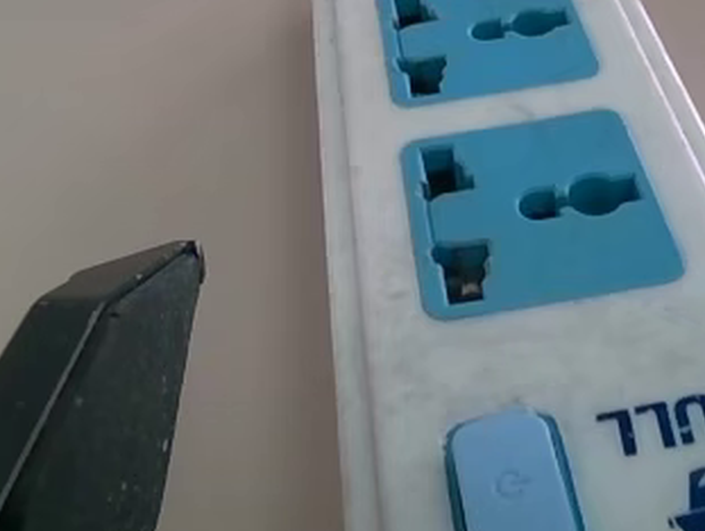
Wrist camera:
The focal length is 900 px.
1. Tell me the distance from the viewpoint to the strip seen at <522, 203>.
The depth of the strip seen at <522, 203> is 11.6 centimeters.
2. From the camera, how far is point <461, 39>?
The scene depth at point <461, 39> is 13.8 centimeters.
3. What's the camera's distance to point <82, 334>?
Point <82, 334> sits 7.5 centimeters from the camera.
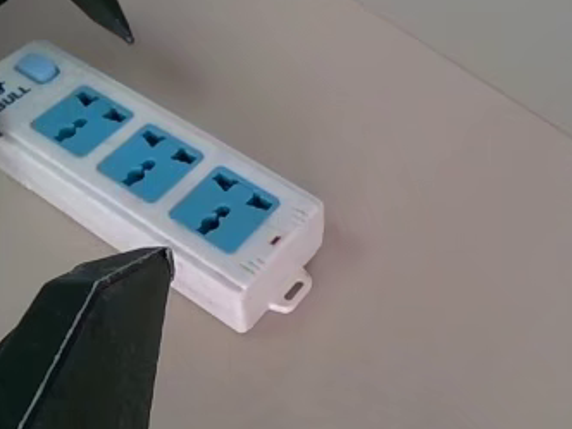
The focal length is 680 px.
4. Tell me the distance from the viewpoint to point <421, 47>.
The depth of point <421, 47> is 40.5 centimeters.
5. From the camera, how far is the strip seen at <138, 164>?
The scene depth at the strip seen at <138, 164> is 29.0 centimeters.
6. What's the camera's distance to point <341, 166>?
Point <341, 166> sits 34.4 centimeters from the camera.
